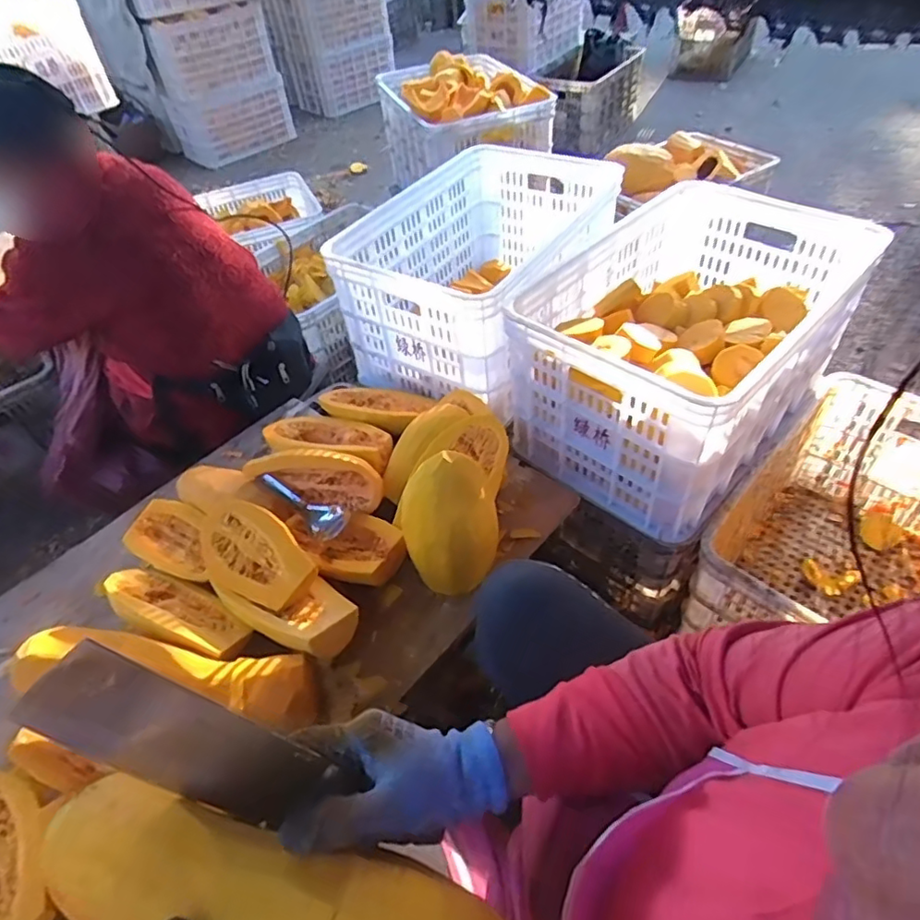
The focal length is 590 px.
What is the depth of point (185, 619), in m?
0.78
